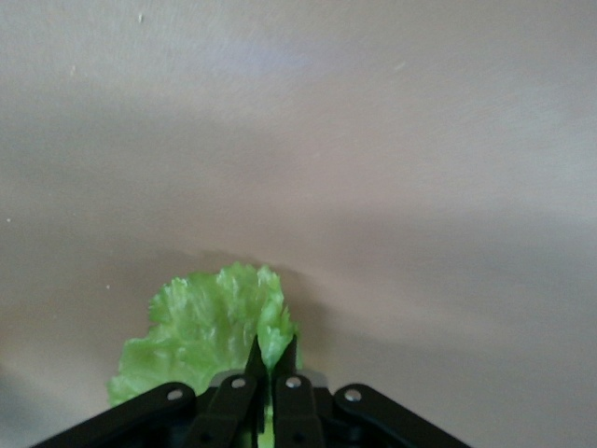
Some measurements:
**Question:** Find the distance between the lettuce leaf located at (214, 327) and pixel (132, 413).
(A) 0.07 m (B) 0.10 m
**Answer:** A

**Question:** how far is it pixel (176, 324) to pixel (219, 329)
Round it.
**Answer:** 0.02 m

**Question:** Using depth, how far is pixel (238, 19) from pixel (393, 217)?
(A) 0.18 m (B) 0.11 m (C) 0.31 m
**Answer:** B

**Question:** In this picture, how far from the camera is the lettuce leaf located at (214, 327)?
(A) 0.36 m (B) 0.17 m (C) 1.59 m (D) 0.75 m
**Answer:** B

**Question:** For the log: distance between pixel (201, 79) and pixel (340, 371)?
(A) 0.34 m (B) 0.16 m
**Answer:** B

